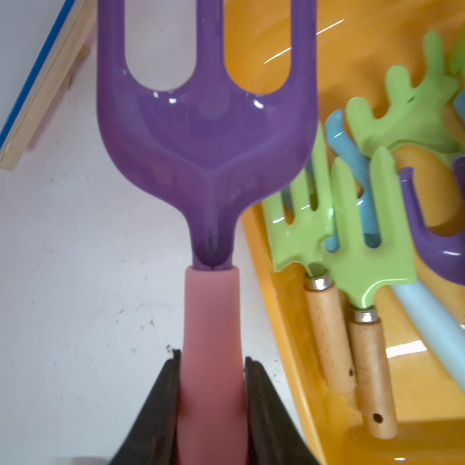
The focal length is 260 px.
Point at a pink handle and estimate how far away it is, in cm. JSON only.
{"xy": [213, 420], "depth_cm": 7.2}
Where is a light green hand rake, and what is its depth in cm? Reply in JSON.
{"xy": [295, 241], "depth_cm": 17.2}
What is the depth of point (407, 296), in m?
0.180
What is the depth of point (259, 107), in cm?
8.0
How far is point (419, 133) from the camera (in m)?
0.182
